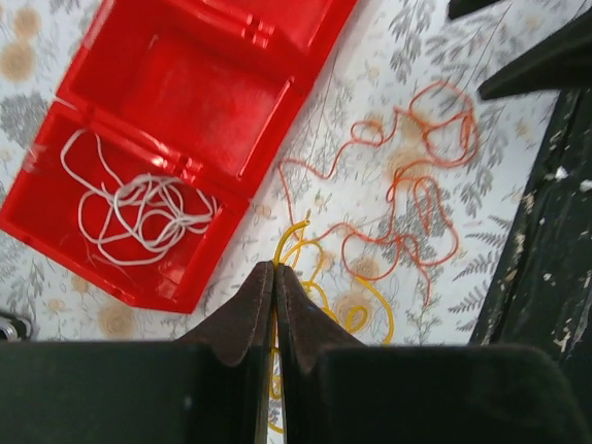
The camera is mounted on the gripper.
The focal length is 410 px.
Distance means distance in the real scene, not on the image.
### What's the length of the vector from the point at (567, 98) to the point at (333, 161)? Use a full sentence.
The direct distance between the point at (567, 98) and the point at (333, 161) works out to 22.3 centimetres.

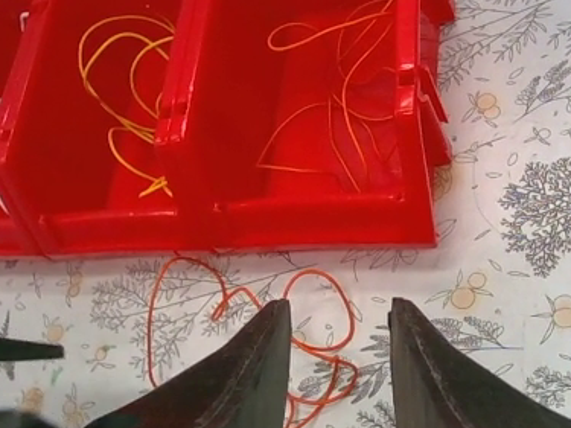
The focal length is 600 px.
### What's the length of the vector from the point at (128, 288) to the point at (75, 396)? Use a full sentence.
The direct distance between the point at (128, 288) and the point at (75, 396) works out to 7.1 centimetres.

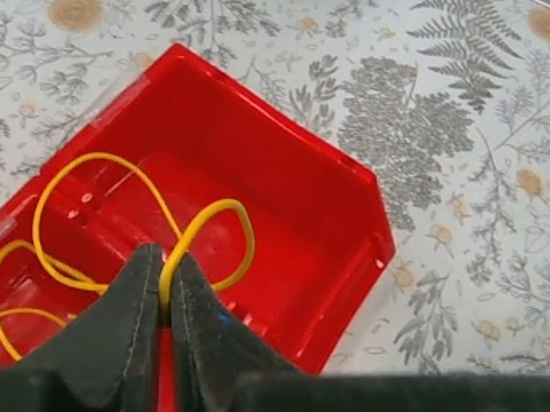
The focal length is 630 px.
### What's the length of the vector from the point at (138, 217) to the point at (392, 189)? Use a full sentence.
The direct distance between the point at (138, 217) and the point at (392, 189) works out to 18.2 centimetres.

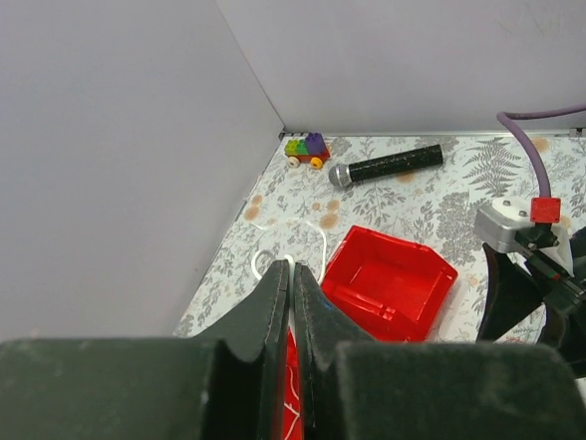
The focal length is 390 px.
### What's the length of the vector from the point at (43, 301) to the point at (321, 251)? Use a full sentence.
The direct distance between the point at (43, 301) and the point at (321, 251) works out to 47.9 centimetres.

